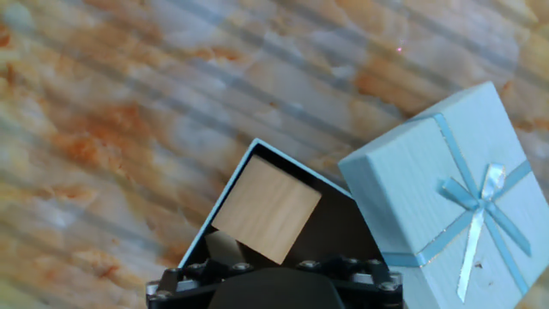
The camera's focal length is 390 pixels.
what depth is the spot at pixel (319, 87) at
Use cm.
33.6 cm
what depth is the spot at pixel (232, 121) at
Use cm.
33.5 cm
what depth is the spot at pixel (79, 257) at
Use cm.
33.7 cm
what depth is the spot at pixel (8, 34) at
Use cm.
32.6 cm
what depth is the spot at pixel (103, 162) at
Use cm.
33.3 cm
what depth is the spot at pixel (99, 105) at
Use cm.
33.1 cm
